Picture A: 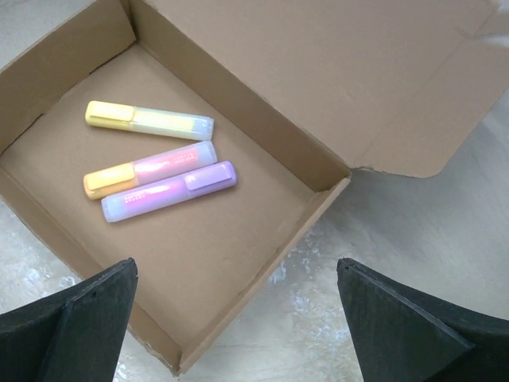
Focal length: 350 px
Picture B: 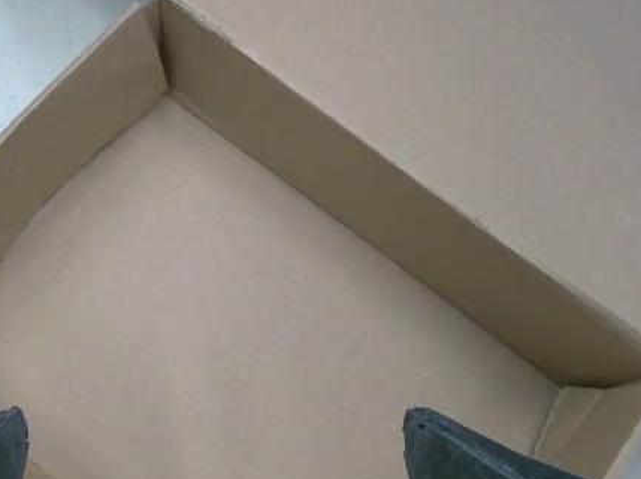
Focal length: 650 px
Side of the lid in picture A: right.
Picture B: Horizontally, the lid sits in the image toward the right.
